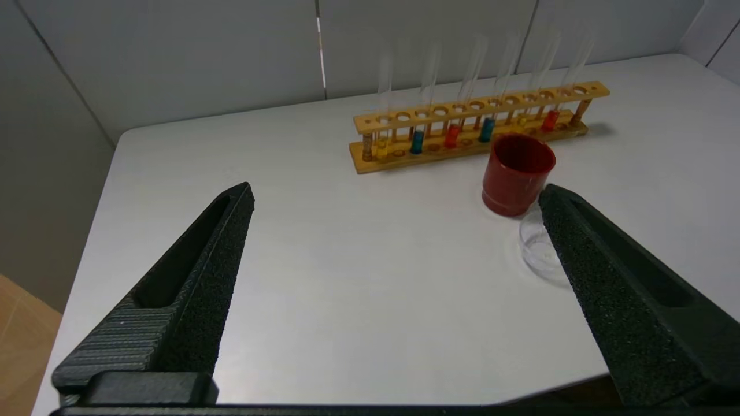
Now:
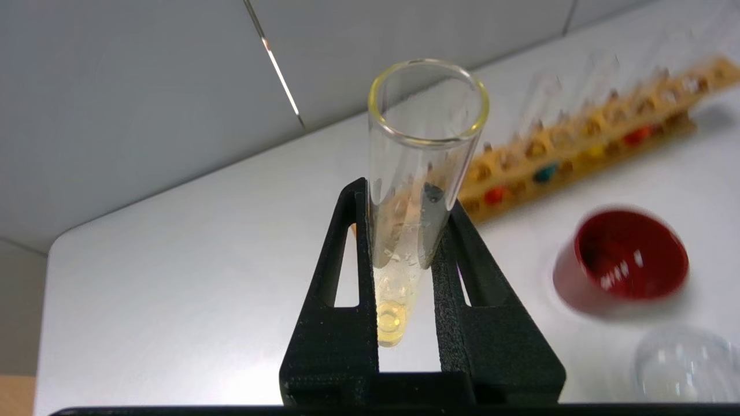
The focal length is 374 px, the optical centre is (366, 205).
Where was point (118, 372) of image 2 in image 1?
[158, 212]
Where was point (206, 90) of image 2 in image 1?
[271, 44]
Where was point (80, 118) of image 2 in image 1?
[186, 37]
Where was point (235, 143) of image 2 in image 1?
[275, 93]
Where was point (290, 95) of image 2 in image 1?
[323, 70]
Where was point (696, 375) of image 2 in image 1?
hidden
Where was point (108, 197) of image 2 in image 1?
[174, 109]
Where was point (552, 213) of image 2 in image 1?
hidden
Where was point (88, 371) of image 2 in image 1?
[135, 209]
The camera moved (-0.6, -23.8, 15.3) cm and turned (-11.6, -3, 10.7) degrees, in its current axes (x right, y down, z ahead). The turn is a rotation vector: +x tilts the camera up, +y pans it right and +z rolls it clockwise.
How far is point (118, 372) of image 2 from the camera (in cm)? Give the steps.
In image 1: (158, 212)
Lens distortion: small
Without the rotation = (158, 212) rotated by (11.6, 3, -10.7) degrees = (179, 173)
Parallax in y = 173 - 372 = -199 px
Pixels from centre = 173 - 205 = -32 px
Depth = (focal length * move down - pixels from centre * move ahead) / parallax = (374 * (-23.8) - (-32) * 15.3) / (-199) = (-8901.2 - (-489.6)) / (-199) = -8411.6 / (-199) = 42.3 cm
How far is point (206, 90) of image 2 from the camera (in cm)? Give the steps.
In image 1: (271, 44)
Lens distortion: small
Without the rotation = (271, 44) rotated by (11.6, 3, -10.7) degrees = (244, -30)
Parallax in y = -30 - 90 = -120 px
Pixels from centre = -30 - 205 = -235 px
Depth = (focal length * move down - pixels from centre * move ahead) / parallax = (374 * (-23.8) - (-235) * 15.3) / (-120) = (-8901.2 - (-3595.5)) / (-120) = -5305.7 / (-120) = 44.2 cm
